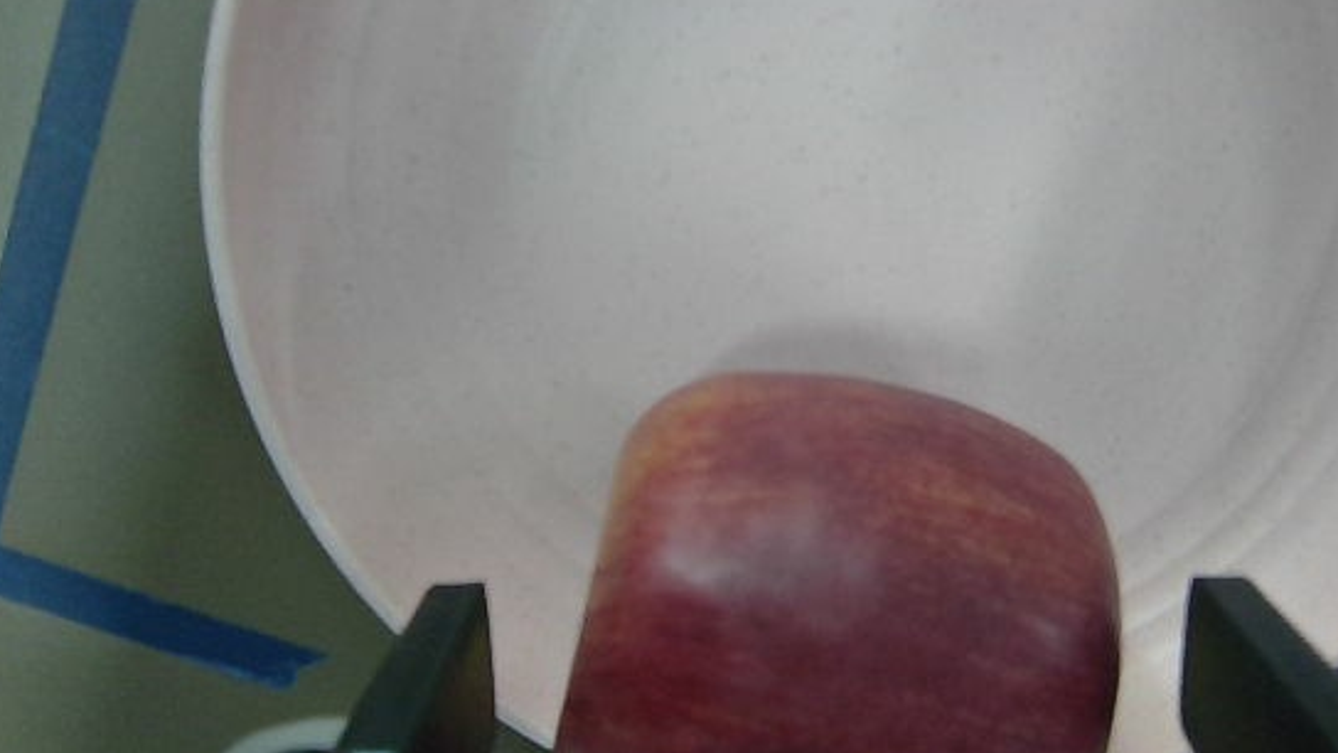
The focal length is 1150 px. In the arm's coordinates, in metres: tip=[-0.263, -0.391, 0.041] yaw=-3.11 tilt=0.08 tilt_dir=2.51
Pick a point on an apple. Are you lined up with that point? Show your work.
Apple: pixel (842, 638)
Going straight down, the gripper lands at: (833, 616)
Error right in the image ≈ -0.002 m
Error up in the image ≈ 0.012 m
Image right, in the arm's axes = (cos(yaw), sin(yaw)) = (cos(-3.11), sin(-3.11)) = (-1.000, -0.032)
Image up, in the arm's axes = (-sin(yaw), cos(yaw)) = (0.032, -1.000)
Move = error right × image right + error up × image up = -0.002 × (-1.000, -0.032) + 0.012 × (0.032, -1.000) = (0.002, -0.012) m
New position = tip + move = (-0.263, -0.391) + (0.002, -0.012) = (-0.261, -0.403) m
Distance to move = √(0.002² + (-0.012)²) = 0.012 m
Lined up (within 0.02 m)? 0.012 < 0.02, so yes
